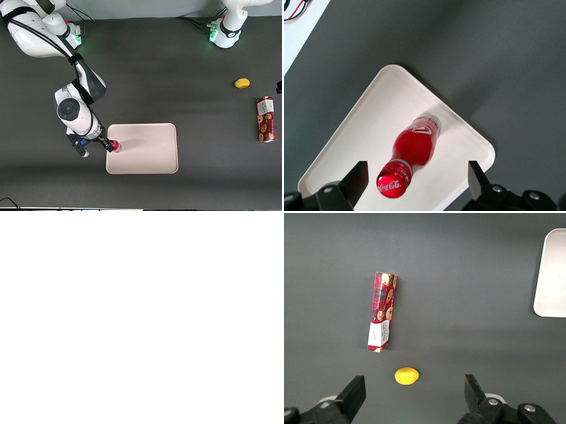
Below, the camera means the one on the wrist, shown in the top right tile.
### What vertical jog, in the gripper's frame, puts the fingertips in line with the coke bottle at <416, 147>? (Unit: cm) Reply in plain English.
0.2 cm up.

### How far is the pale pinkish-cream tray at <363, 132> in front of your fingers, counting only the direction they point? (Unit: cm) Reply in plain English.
Roughly 17.9 cm.

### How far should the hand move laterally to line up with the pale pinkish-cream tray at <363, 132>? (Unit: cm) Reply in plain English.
Something like 11.8 cm left.

